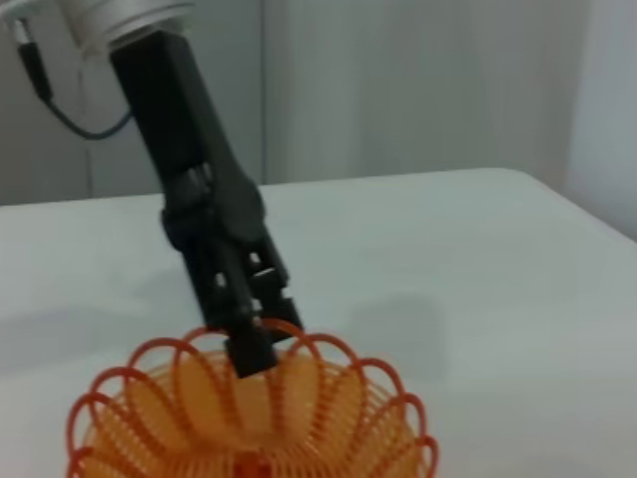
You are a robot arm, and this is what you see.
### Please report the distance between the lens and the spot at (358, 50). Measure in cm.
It's roughly 151.7 centimeters from the lens.

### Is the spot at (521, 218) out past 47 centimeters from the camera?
Yes.

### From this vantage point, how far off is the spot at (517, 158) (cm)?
That's 107.9 centimeters.

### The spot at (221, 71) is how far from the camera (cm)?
The depth is 209.9 centimeters.

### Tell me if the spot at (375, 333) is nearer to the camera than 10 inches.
No.

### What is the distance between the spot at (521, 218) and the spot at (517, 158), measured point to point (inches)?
Roughly 12.3 inches.

